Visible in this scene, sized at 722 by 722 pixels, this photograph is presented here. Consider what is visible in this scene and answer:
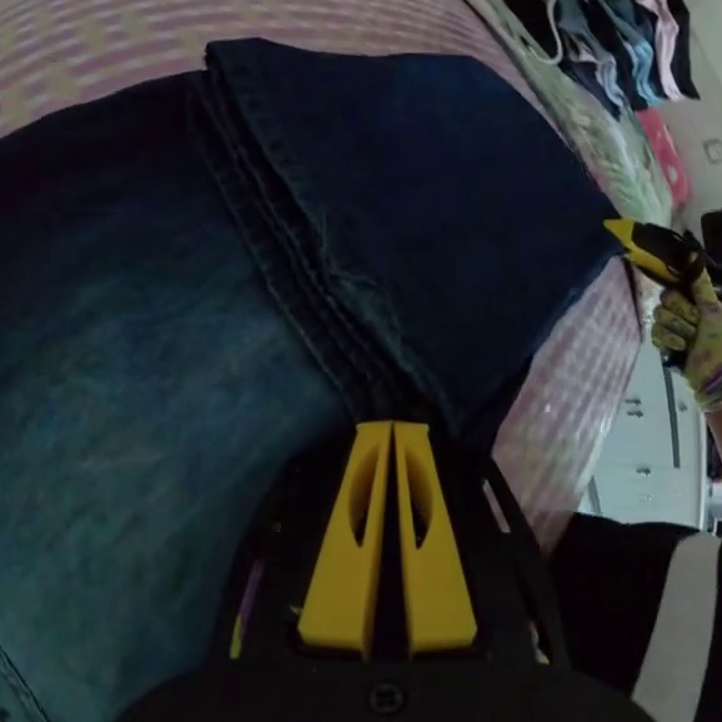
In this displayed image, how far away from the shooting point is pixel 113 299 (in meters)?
0.09

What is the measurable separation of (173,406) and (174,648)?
0.244 feet

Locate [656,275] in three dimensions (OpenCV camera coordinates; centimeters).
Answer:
(26.6, -9.3, 25.0)

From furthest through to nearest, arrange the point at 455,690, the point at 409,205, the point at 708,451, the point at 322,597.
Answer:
1. the point at 708,451
2. the point at 409,205
3. the point at 322,597
4. the point at 455,690

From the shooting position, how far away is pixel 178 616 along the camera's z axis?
0.08 metres

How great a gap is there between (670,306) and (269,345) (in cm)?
33.5

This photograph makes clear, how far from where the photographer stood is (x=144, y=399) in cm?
9.2

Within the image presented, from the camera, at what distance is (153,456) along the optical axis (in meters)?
0.09

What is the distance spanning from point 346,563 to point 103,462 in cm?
7.3

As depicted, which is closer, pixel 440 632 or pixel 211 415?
pixel 440 632

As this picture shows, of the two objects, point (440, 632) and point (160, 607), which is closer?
point (440, 632)

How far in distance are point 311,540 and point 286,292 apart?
0.09m

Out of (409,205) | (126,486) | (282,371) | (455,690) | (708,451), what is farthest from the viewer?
(708,451)

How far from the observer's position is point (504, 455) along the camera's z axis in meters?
0.19

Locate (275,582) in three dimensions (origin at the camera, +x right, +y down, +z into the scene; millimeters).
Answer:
(-20, 46, 64)

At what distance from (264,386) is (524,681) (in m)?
0.10

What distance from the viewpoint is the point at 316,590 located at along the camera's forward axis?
63mm

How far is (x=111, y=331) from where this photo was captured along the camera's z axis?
9.1cm

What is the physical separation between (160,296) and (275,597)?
0.296 feet

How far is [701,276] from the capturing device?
21.3 cm

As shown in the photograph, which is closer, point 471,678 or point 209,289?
point 471,678

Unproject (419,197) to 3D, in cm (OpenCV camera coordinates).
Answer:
(2.8, -8.7, 17.7)

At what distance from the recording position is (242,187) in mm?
122
